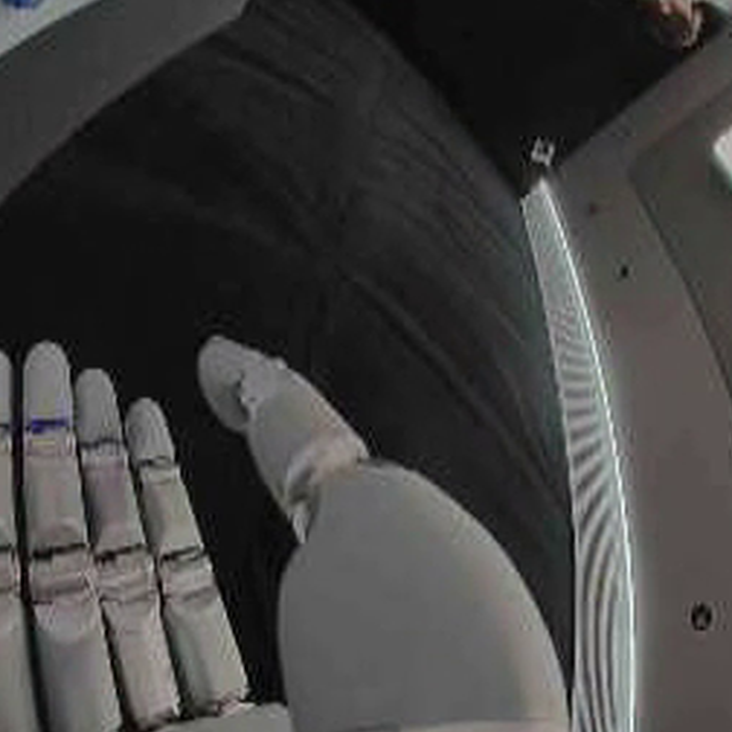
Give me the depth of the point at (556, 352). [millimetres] 2307 mm
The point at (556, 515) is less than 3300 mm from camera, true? yes
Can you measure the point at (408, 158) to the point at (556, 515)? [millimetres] 1392 mm
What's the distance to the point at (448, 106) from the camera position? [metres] 2.792 m
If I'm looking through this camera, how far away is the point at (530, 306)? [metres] 2.256 m
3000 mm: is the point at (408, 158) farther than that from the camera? no
